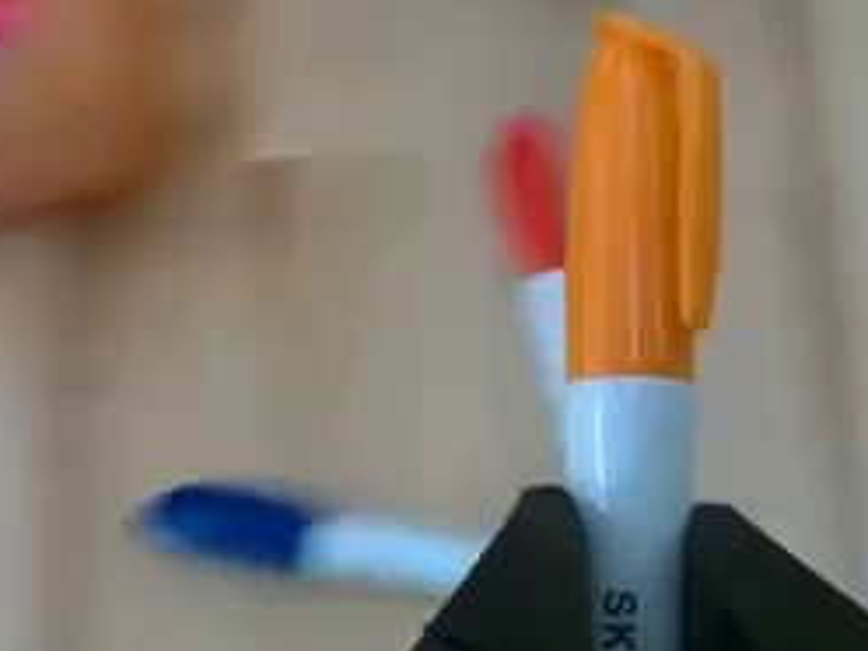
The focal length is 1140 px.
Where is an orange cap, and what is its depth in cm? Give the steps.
Pixel: (649, 152)
Edges: (644, 26), (644, 376)
Apparent size = 376 − 26 = 350 px
Actual size ≈ 3.2 cm
Distance from the camera = focal length × actual size / apparent size = 1140 × 3.2 / 350 = 10.4 cm
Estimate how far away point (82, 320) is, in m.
0.253
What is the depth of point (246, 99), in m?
0.263
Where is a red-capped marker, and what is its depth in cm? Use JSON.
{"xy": [523, 152], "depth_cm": 25.0}
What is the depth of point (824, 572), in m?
0.216
